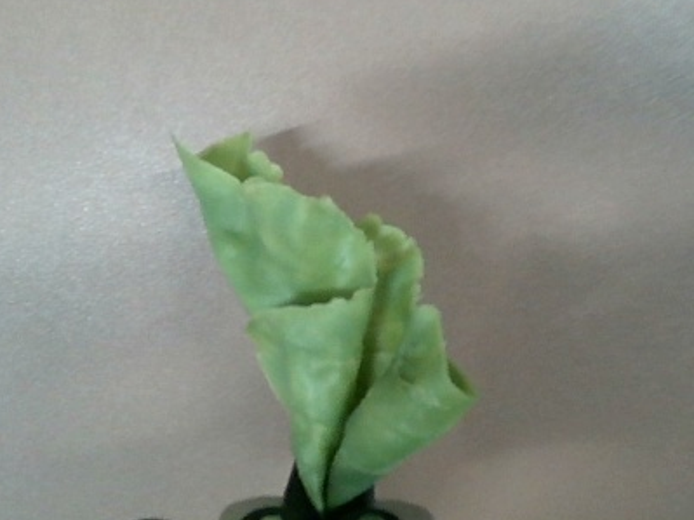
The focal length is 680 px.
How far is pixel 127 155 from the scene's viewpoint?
189 mm

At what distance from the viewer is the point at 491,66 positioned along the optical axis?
0.18 meters

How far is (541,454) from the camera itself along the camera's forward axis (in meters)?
0.19

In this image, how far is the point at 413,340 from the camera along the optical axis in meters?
0.13

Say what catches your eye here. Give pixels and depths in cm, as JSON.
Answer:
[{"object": "lettuce", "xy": [336, 345], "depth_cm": 12.6}]

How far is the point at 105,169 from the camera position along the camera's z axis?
0.19 metres

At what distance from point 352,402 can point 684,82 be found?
123 millimetres

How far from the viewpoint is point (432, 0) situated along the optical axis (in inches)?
6.90

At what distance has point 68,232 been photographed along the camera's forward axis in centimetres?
19.4

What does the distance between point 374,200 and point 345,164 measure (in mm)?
13

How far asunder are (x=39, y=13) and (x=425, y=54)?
0.347 ft

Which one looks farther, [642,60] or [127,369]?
[127,369]

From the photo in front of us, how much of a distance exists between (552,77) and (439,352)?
90 millimetres

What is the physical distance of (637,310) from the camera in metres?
0.18

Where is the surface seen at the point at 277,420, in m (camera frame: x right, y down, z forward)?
(-0.020, 0.046, 0.198)

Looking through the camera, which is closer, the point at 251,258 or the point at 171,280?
the point at 251,258

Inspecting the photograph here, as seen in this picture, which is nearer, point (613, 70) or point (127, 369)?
point (613, 70)

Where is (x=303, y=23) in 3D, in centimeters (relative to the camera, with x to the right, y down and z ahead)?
(-1.2, -6.3, 17.9)
